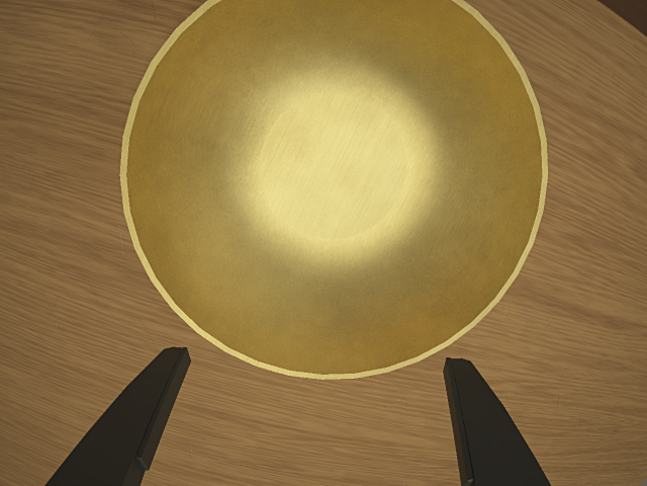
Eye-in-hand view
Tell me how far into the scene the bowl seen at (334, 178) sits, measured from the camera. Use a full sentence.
From the viewpoint of this photo, the bowl seen at (334, 178) is 216 millimetres away.
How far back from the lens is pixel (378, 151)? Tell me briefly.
Measured from the camera, pixel (378, 151) is 212 millimetres away.
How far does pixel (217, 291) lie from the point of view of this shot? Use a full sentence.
The estimated depth of pixel (217, 291) from the camera is 200 millimetres.
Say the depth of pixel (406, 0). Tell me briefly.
By my estimate, pixel (406, 0) is 153 millimetres from the camera.
